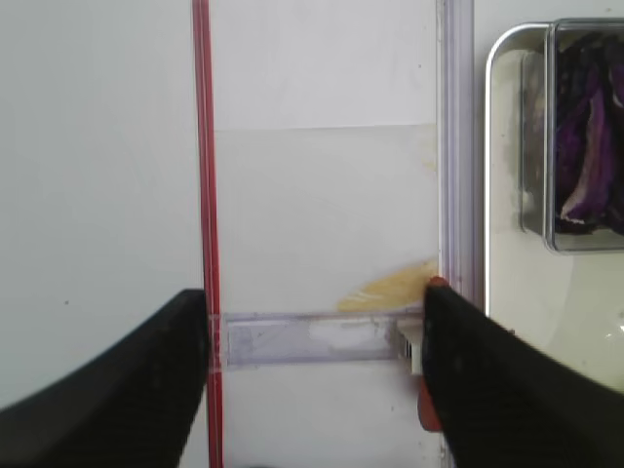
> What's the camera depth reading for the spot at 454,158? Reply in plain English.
Around 326 millimetres.
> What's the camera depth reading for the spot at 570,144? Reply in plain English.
Around 301 millimetres.
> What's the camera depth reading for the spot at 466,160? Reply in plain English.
Around 326 millimetres.
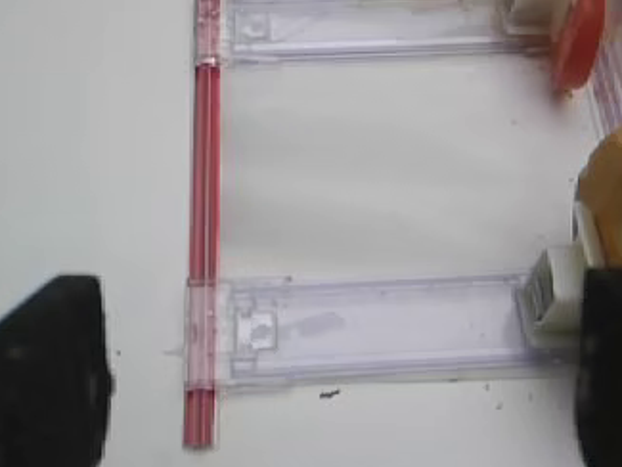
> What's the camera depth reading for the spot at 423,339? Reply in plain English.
Around 339 millimetres.
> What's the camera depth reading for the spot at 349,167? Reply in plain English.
Around 368 millimetres.
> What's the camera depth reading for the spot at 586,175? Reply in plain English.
Around 311 millimetres.
